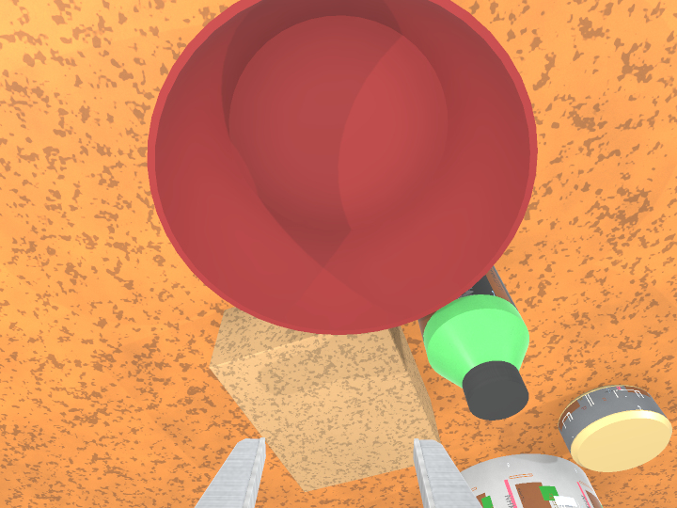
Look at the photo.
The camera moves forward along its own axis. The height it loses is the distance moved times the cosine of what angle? 33 degrees.
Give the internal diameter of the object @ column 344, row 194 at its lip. 16.8 centimeters.
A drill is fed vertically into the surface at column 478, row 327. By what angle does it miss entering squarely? 57 degrees.
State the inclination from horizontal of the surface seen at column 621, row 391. 90 degrees.
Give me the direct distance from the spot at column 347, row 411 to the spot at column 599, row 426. 22.2 centimeters.
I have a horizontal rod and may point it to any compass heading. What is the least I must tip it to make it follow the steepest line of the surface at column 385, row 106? 0 degrees.
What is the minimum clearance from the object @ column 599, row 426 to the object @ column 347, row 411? 12.3 centimeters.
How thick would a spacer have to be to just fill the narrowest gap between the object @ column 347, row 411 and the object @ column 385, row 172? 1.0 centimeters.
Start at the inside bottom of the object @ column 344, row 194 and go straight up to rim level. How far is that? 7.7 centimeters.
